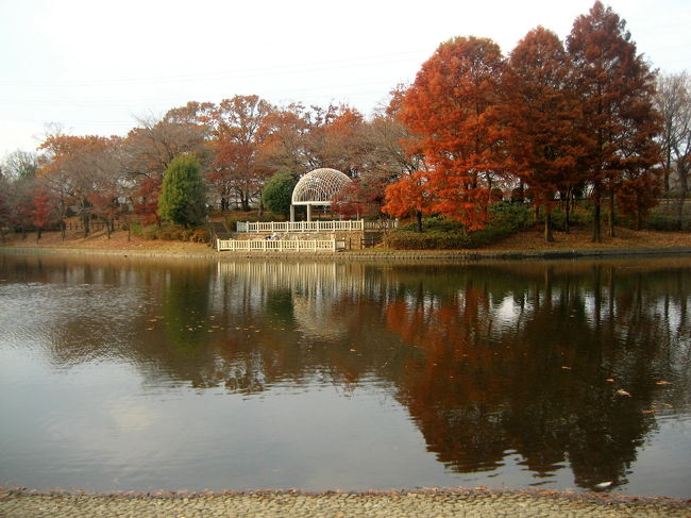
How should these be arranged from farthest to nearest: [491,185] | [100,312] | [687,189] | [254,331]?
[687,189]
[491,185]
[100,312]
[254,331]

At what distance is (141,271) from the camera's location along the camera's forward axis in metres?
26.5

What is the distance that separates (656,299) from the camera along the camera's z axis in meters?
14.9

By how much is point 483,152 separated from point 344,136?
593 inches

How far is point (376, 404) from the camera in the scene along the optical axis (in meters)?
7.11

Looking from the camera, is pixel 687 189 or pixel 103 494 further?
pixel 687 189

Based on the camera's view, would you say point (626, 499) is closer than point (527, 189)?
Yes

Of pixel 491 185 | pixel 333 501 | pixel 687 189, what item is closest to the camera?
pixel 333 501

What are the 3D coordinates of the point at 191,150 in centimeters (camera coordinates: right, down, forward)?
(-1230, -868, 4431)

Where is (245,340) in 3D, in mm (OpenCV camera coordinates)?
(-1971, 1606, 10859)

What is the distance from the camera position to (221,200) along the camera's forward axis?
49344 mm

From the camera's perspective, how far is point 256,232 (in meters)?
39.5

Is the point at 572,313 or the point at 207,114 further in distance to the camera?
the point at 207,114

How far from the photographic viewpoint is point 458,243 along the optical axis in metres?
30.5

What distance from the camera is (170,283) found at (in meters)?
21.3

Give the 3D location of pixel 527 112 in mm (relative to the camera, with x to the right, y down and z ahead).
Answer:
(9731, -7830, 29547)

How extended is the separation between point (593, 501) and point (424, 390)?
3.32 meters

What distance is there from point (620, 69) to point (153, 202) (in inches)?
1312

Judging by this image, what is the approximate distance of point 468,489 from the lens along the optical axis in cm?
469

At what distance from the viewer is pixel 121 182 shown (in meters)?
47.3

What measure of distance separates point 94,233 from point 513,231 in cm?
3750

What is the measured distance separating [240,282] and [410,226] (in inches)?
608

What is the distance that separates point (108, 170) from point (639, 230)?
38973 millimetres
